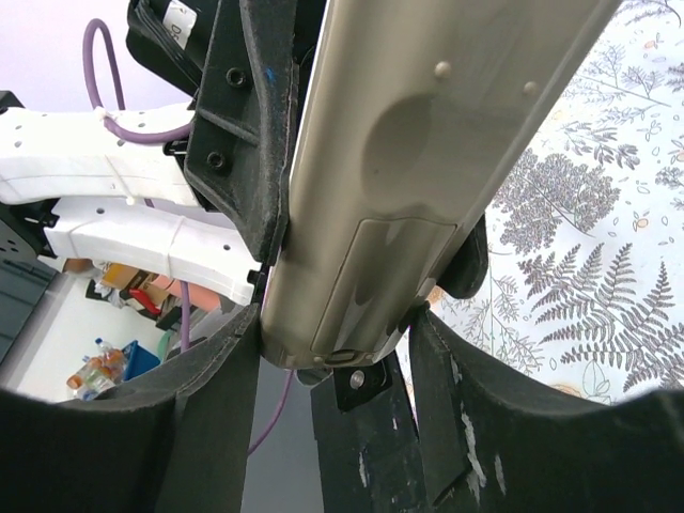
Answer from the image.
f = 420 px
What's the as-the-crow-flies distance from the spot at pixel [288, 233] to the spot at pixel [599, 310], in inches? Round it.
About 12 in apart.
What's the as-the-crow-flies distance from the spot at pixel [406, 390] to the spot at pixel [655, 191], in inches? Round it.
About 10 in apart.
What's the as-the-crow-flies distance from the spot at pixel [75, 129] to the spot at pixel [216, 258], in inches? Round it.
About 6 in apart.
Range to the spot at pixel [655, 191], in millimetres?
I'd say 325 mm.
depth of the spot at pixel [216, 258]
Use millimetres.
It's 401 mm away.
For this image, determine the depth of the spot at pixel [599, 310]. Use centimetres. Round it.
Its depth is about 31 cm.
